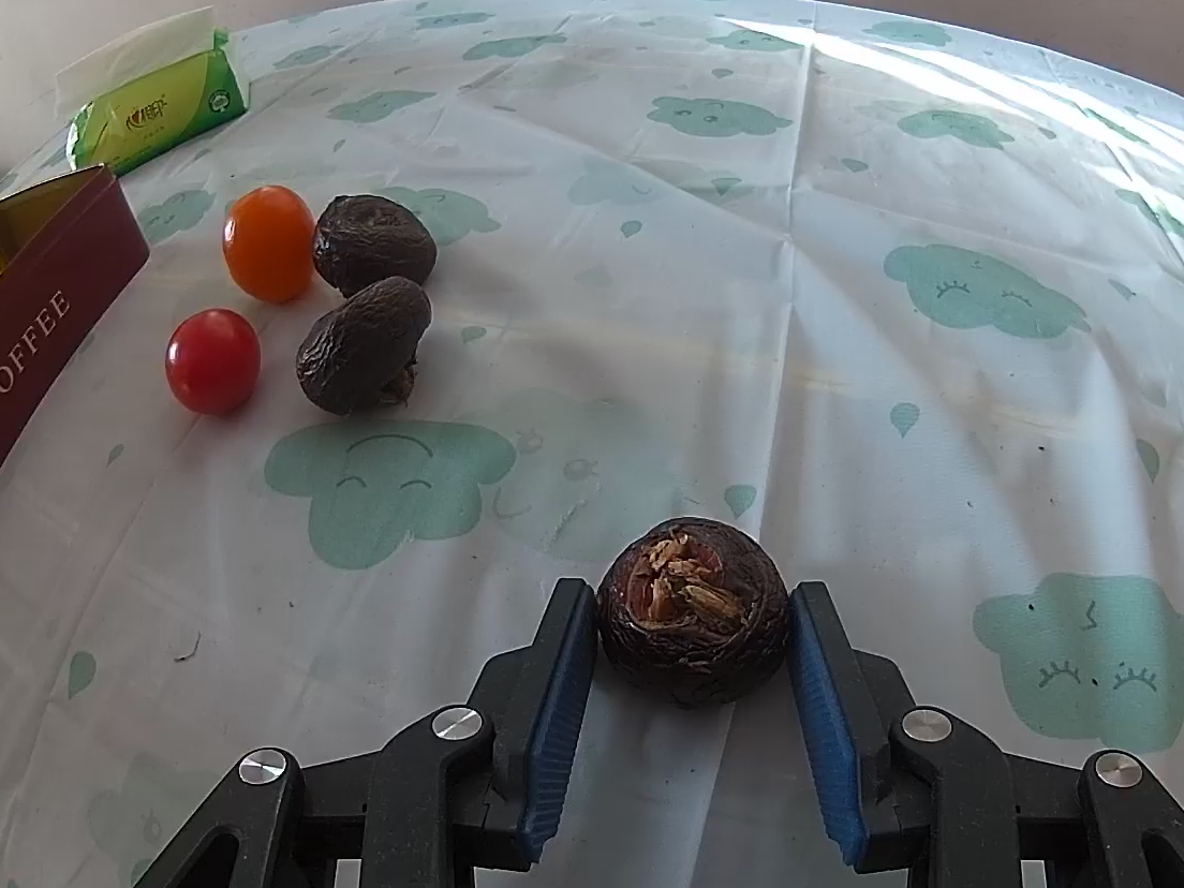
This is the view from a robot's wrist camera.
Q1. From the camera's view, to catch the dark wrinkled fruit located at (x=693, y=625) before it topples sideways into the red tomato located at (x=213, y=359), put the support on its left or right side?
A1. Left.

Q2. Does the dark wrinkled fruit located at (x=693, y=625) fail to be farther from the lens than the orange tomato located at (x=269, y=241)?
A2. Yes.

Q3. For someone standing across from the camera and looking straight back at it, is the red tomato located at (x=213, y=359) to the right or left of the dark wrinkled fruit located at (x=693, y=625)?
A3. Right.

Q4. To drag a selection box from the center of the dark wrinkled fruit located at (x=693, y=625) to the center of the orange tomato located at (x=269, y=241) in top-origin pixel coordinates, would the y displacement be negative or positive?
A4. Negative.

